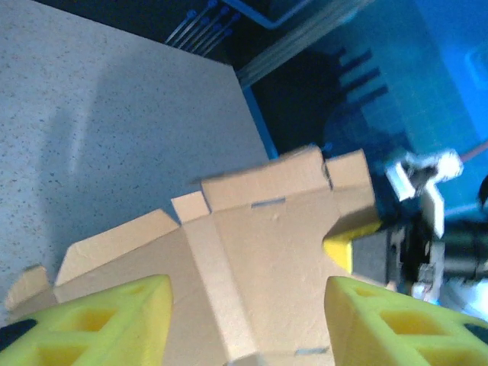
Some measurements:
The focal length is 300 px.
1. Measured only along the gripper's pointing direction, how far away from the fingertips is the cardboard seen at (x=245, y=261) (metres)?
0.204
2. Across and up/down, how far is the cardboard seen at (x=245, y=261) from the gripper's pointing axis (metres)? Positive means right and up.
[-0.004, -0.170]
